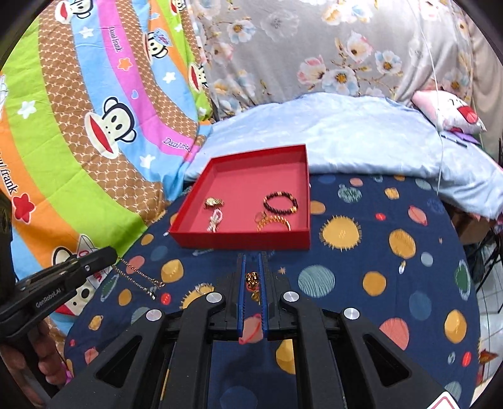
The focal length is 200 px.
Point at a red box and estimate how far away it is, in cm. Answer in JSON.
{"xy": [240, 179], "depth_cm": 45.9}
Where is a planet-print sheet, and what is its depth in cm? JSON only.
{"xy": [386, 254], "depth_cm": 23.3}
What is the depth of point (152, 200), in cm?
48.1
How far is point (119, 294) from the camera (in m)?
0.279
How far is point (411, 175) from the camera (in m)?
0.355
